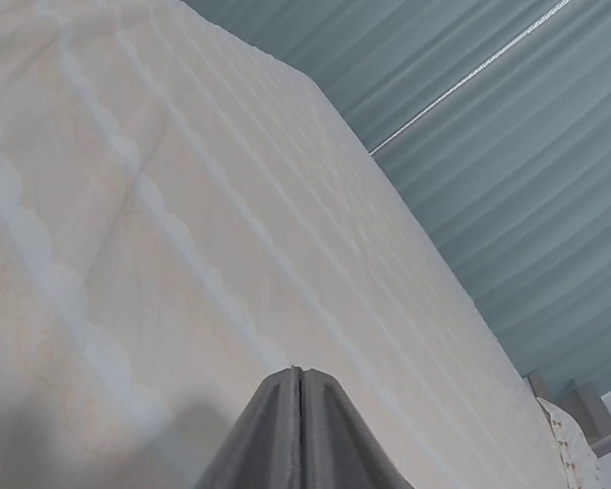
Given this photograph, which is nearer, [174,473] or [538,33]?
[174,473]

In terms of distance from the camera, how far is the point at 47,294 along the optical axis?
0.346 feet

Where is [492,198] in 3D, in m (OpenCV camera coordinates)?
(0.752, -0.170, 1.238)

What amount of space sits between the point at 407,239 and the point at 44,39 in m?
0.710

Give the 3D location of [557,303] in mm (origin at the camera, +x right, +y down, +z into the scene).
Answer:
(1108, 284, 1279)

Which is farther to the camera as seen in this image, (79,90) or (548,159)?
(548,159)

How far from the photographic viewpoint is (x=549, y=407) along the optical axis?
3.679 feet

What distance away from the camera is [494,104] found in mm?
1127

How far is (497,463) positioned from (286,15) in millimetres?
1607

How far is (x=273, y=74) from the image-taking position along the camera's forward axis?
2.109 feet

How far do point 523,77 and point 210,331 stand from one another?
1.432m

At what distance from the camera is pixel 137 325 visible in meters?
0.132

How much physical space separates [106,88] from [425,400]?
1.286 ft

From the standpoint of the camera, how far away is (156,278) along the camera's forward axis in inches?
6.02

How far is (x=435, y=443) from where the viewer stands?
0.285 meters

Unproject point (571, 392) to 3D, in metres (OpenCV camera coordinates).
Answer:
(1.357, 0.793, 1.397)

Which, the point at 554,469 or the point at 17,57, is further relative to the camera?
the point at 554,469

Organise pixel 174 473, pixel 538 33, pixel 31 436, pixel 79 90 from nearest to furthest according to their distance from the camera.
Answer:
pixel 31 436
pixel 174 473
pixel 79 90
pixel 538 33

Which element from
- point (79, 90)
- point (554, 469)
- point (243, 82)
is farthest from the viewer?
point (554, 469)

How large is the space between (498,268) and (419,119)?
0.704m

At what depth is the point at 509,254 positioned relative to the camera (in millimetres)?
1281

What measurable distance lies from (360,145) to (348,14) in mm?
655

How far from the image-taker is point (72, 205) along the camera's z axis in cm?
13.2
